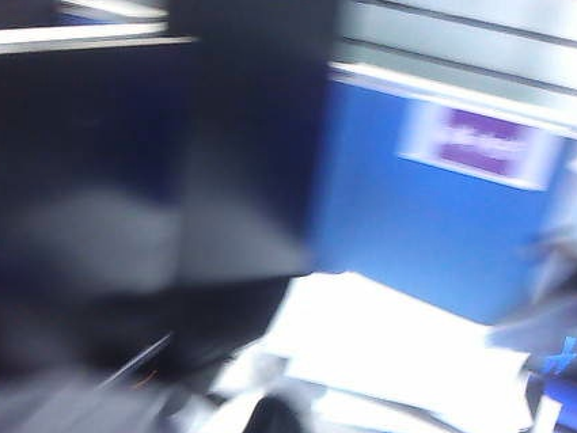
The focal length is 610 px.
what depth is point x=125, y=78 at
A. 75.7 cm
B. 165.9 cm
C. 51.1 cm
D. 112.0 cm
C. 51.1 cm

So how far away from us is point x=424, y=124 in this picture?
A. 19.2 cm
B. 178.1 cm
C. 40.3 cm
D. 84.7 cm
D. 84.7 cm

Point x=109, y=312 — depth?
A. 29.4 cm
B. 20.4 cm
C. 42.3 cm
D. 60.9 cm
D. 60.9 cm

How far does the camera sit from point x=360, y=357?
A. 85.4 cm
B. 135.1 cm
A. 85.4 cm

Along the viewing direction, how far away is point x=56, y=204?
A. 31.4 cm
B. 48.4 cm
B. 48.4 cm

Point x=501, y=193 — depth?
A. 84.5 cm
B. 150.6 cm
A. 84.5 cm

